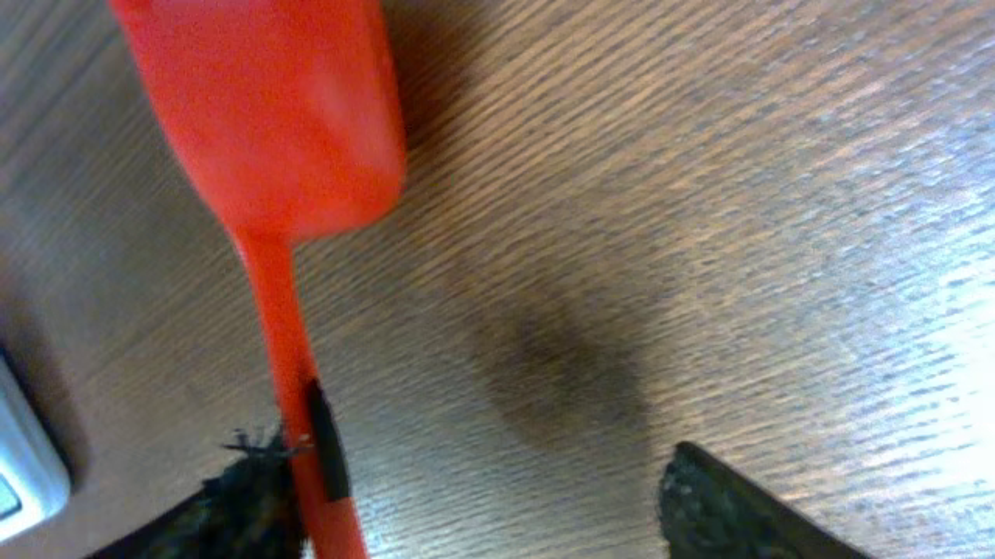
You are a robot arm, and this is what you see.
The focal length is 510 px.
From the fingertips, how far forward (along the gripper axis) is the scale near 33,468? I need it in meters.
0.059 m or so.
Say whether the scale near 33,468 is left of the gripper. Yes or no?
Yes
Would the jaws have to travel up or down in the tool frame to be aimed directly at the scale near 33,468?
Go down.
